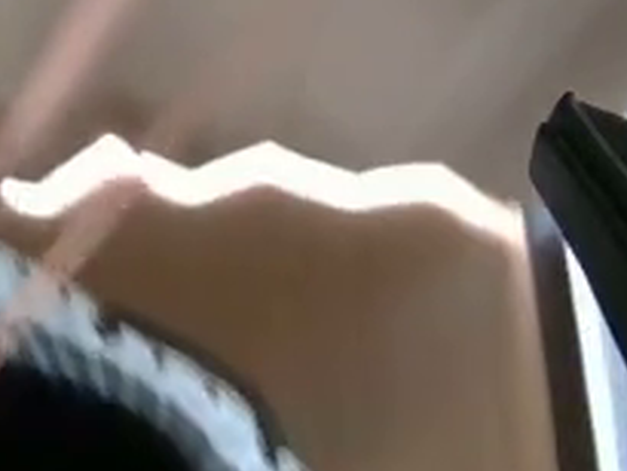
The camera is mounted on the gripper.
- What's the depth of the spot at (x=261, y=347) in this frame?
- 1.103 m
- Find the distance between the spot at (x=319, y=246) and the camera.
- 1.141 m
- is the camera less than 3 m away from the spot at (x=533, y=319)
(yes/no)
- Yes
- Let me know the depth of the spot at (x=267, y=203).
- 1.134 m
